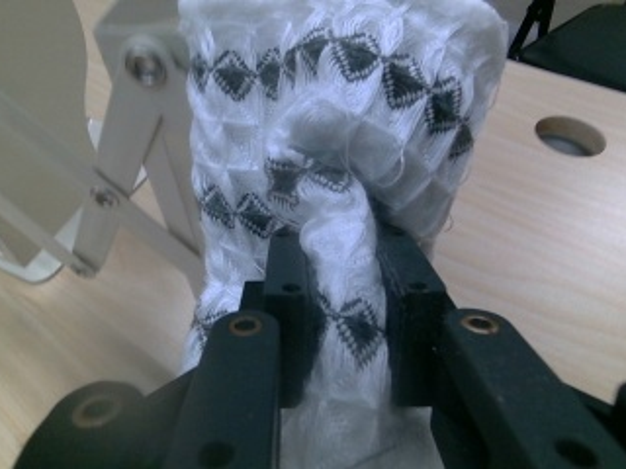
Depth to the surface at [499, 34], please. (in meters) 0.087 m.
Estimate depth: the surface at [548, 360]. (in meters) 0.214 m.
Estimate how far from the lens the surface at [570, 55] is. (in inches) 34.4 in.
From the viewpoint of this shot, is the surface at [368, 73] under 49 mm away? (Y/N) N.
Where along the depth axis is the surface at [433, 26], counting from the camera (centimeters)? 8.5 cm.
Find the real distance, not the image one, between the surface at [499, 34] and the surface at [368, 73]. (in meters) 0.028 m.
